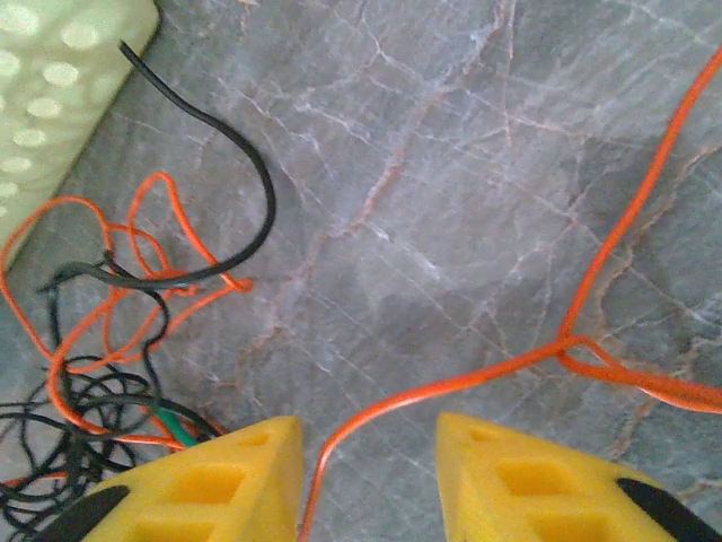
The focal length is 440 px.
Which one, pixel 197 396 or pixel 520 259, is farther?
pixel 197 396

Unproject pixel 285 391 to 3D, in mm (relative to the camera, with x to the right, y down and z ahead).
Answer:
(-25, 38, 136)

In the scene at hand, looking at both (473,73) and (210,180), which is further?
(210,180)

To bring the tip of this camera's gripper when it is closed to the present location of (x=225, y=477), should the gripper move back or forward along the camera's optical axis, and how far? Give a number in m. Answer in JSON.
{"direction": "back", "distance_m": 0.021}

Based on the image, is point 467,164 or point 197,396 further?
point 197,396

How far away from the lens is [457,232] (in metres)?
0.102

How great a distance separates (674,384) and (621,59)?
0.205ft

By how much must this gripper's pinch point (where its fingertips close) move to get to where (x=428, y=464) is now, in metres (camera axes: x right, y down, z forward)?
(0.016, 0.016, 0.022)

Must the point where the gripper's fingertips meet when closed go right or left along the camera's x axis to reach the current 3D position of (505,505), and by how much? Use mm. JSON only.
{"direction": "right", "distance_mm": 18}

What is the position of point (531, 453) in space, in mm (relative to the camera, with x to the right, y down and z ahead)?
(27, 30, 71)

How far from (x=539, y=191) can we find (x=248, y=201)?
0.082 m

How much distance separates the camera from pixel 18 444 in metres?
0.242

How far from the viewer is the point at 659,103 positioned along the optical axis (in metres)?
0.079

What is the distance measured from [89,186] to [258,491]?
157 mm

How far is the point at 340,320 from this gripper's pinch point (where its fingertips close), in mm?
36

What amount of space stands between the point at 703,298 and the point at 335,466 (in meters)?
0.102

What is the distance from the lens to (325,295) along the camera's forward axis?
0.404 ft

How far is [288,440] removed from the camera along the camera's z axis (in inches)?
3.07

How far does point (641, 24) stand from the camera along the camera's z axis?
0.259ft

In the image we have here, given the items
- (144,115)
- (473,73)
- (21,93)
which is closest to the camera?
(473,73)

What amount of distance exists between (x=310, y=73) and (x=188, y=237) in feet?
0.225

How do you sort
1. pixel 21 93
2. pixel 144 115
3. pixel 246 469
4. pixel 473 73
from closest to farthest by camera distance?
pixel 246 469
pixel 473 73
pixel 21 93
pixel 144 115

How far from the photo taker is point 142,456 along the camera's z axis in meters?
0.180

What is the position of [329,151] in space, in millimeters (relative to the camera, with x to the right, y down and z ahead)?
(-9, -30, 115)

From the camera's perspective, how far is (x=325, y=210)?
119 mm

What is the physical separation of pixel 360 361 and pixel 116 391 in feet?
0.404

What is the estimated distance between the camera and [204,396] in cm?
15.6
